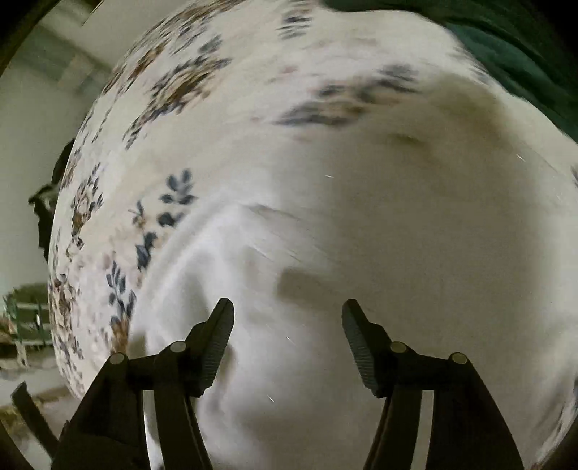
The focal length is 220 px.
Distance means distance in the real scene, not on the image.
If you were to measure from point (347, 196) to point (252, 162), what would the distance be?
77 mm

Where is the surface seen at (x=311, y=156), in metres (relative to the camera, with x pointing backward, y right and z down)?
(-0.147, 0.017, -0.061)

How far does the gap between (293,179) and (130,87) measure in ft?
1.92

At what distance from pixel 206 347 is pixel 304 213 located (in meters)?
0.10

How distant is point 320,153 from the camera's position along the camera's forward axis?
0.14 metres

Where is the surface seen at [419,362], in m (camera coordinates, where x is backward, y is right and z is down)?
(-0.061, 0.047, 0.041)

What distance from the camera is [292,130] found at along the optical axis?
0.509 ft

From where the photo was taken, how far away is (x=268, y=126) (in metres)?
0.16

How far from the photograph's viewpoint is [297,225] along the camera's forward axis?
0.14 m

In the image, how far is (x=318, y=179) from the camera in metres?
0.14

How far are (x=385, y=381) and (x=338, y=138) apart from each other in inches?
5.77

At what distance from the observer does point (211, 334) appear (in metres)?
0.08

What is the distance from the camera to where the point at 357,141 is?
138mm

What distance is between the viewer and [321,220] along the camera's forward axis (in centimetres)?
13.7
